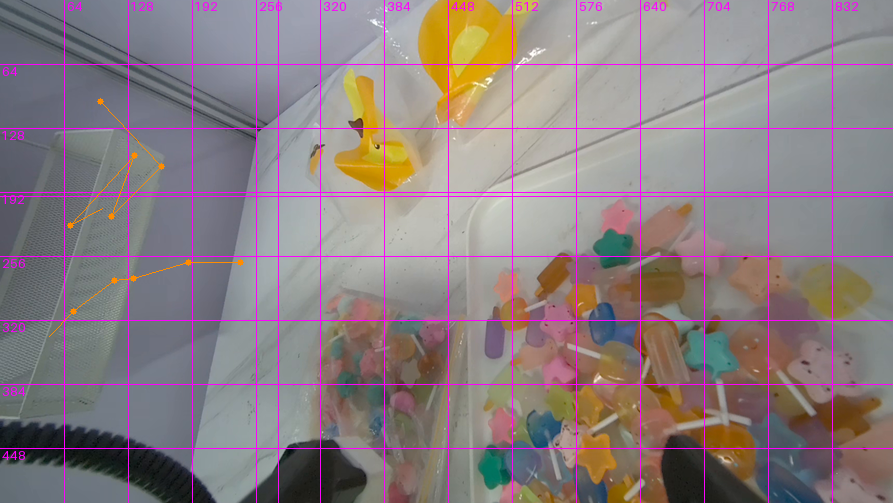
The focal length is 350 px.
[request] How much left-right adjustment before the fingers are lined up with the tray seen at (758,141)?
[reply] It's 5.7 inches right.
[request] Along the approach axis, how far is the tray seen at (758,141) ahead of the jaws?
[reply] Approx. 5.4 inches.
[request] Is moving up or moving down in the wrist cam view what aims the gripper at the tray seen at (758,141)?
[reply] Needs to go up.
